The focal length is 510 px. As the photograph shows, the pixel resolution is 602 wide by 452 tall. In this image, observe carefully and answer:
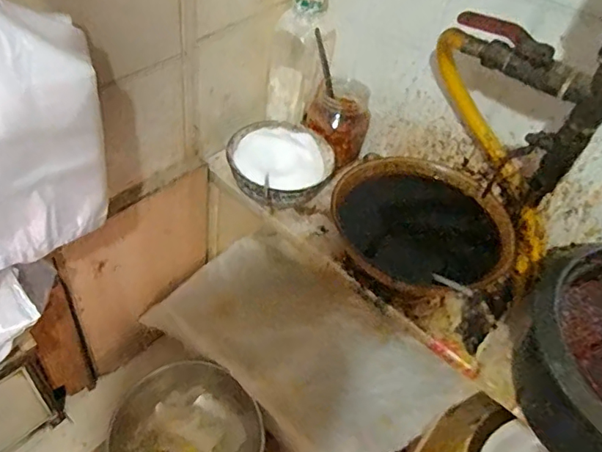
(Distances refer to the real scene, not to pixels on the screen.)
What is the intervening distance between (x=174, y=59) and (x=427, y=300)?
42.0 cm

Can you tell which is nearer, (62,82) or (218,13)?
(62,82)

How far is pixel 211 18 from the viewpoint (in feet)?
2.004

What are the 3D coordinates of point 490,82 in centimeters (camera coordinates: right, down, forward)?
(21.3, -16.2, 61.8)

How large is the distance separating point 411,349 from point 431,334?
22.4 cm

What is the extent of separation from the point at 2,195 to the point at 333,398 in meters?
0.538

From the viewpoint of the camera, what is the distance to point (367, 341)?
82.0 cm

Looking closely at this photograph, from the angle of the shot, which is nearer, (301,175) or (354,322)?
(301,175)

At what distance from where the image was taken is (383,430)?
2.336 feet

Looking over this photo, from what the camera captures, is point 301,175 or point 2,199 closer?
point 2,199

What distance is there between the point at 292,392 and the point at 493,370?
0.972 ft

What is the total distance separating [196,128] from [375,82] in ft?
0.835

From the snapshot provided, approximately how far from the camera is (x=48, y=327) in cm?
66.7

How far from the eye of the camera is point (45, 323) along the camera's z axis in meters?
0.660

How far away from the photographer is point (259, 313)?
0.830m

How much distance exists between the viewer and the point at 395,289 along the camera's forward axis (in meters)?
0.639

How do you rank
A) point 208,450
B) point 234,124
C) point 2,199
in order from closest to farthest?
1. point 2,199
2. point 208,450
3. point 234,124

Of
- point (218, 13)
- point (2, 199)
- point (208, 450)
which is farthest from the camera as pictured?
point (208, 450)

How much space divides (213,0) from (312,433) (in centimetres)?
58.0

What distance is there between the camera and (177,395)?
2.478 feet

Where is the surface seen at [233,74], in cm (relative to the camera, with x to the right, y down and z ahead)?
(-9.5, -20.9, 70.4)

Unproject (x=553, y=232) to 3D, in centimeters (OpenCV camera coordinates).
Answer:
(30.6, 1.0, 66.5)

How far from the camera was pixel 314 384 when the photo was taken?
2.512 ft
